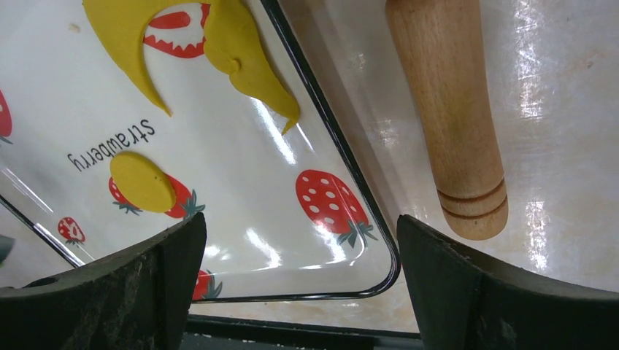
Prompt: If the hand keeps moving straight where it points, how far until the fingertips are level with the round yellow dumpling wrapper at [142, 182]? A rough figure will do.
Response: 3 in

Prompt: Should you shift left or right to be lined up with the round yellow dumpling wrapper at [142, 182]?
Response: Left

